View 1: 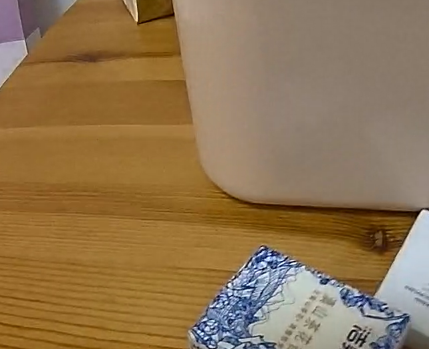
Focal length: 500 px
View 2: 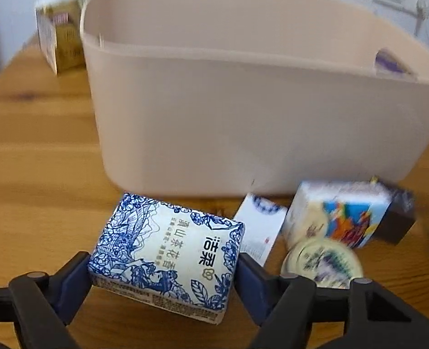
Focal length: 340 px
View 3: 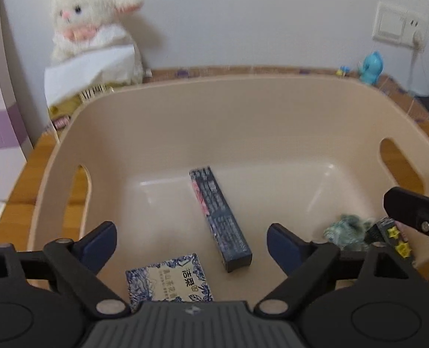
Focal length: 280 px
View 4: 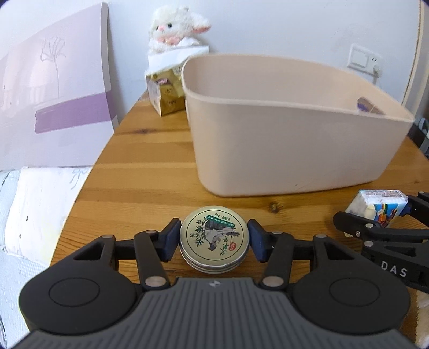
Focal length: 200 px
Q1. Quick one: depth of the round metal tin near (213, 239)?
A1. It's 13.0 centimetres away.

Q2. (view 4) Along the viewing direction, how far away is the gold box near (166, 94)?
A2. I'd say 33.7 centimetres.

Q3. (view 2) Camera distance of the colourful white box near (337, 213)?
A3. The depth is 20.5 centimetres.

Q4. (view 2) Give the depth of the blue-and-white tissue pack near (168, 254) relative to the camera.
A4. Approximately 13.9 centimetres.

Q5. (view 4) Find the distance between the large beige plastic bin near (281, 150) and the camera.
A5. It's about 16.1 centimetres away.

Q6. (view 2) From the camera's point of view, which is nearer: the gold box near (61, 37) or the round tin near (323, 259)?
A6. The round tin, by the look of it.

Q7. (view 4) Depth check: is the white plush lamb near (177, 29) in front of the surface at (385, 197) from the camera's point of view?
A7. no

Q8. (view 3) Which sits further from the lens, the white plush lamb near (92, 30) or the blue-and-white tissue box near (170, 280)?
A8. I'd go with the white plush lamb.

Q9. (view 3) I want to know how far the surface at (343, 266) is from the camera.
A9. Around 8.9 centimetres.

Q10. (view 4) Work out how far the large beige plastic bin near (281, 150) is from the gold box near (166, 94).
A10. Roughly 26.0 centimetres in a straight line.

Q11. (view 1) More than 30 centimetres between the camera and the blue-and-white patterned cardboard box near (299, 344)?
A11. no

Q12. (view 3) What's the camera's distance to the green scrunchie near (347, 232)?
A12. Approximately 23.5 centimetres.

